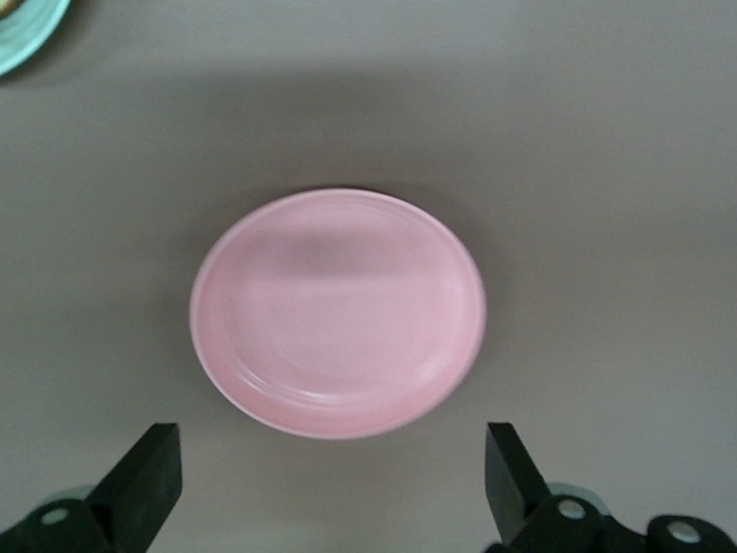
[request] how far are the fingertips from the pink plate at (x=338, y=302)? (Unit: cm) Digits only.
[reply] 21
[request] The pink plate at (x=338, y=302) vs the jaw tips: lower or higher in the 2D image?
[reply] higher
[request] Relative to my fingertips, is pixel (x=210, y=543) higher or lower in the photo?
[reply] lower
